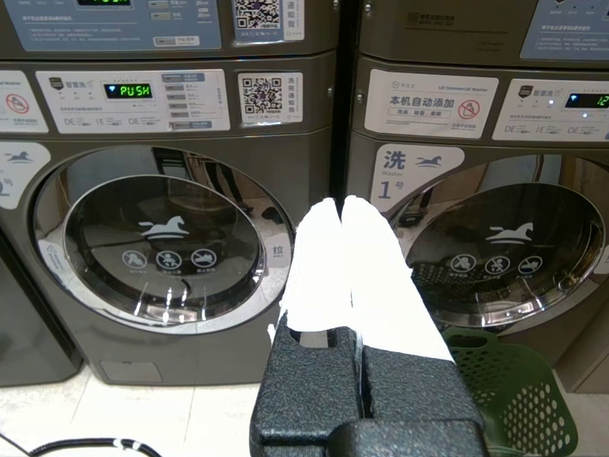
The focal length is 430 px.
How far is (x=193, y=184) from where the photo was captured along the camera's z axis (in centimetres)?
80.0

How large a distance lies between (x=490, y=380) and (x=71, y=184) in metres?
1.11

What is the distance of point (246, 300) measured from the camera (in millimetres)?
1018

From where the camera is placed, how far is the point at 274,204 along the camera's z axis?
0.84 metres

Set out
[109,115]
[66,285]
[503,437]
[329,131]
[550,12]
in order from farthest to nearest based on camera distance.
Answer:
[503,437] > [66,285] > [329,131] > [109,115] > [550,12]

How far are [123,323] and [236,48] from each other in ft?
2.36

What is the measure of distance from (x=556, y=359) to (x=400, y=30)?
1043 mm

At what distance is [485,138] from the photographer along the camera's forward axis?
0.70 m

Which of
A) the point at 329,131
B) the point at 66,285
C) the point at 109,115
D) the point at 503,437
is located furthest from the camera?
the point at 503,437

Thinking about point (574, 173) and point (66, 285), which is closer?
point (574, 173)

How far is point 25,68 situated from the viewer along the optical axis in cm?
62.6

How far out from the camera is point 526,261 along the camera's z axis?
0.93 metres

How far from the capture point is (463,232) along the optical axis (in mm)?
863

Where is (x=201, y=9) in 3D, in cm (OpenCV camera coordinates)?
(-14.1, -29.8, 58.5)

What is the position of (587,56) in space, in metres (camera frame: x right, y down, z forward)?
(0.402, -0.245, 0.611)

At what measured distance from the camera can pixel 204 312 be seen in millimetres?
1038

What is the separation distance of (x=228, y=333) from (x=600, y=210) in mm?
864

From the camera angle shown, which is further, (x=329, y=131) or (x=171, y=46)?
(x=329, y=131)

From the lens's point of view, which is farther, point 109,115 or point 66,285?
point 66,285

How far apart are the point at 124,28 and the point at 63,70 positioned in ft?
0.40

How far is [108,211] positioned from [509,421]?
1118 mm

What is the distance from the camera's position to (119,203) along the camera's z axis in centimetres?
82.3

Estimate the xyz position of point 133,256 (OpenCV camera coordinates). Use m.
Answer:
(-0.365, 0.058, 0.918)
